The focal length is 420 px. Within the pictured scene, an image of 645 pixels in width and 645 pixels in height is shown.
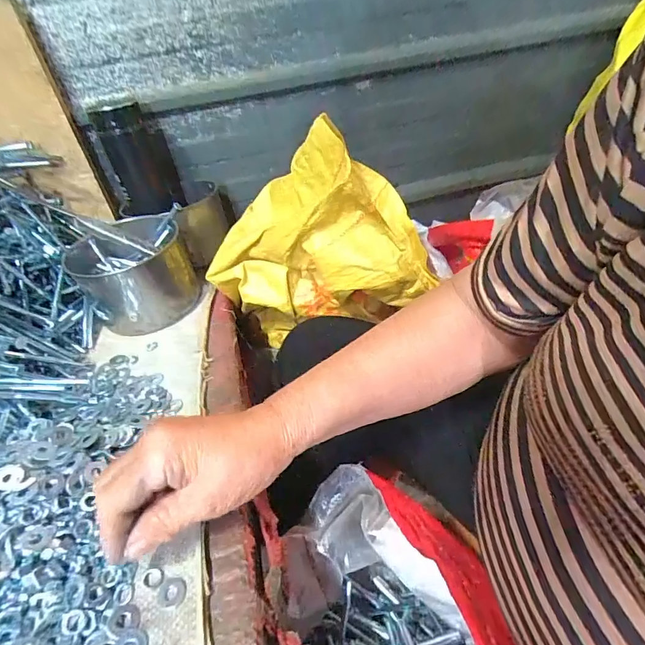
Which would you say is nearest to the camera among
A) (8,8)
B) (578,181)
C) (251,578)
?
(578,181)

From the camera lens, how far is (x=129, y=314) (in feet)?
1.630

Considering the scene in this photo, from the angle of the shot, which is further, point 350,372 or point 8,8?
point 8,8

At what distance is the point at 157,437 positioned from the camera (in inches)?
10.12

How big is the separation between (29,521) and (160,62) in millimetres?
522

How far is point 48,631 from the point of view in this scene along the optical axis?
10.27 inches

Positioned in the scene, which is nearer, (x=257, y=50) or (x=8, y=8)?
(x=8, y=8)

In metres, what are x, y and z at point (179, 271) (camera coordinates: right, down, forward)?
(-0.172, -0.062, 0.500)

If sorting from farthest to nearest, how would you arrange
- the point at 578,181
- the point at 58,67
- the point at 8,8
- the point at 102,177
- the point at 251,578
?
the point at 102,177, the point at 58,67, the point at 8,8, the point at 251,578, the point at 578,181

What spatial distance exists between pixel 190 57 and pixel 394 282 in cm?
39.4

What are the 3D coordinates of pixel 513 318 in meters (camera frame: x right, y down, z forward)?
(0.133, -0.003, 0.291)

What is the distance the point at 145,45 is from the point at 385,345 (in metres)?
0.480

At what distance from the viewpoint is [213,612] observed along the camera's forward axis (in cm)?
27.3

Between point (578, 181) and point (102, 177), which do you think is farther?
point (102, 177)

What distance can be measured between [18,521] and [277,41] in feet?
1.947

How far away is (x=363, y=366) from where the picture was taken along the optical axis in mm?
329

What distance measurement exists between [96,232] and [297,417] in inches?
13.93

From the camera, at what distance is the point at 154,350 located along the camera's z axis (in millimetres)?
476

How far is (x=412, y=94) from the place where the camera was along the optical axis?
0.626m

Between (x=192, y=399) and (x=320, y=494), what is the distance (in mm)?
157

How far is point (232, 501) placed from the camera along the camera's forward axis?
0.263 metres

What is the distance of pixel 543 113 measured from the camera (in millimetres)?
690

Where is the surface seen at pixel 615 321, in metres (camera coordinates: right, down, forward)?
(0.146, -0.001, 0.207)
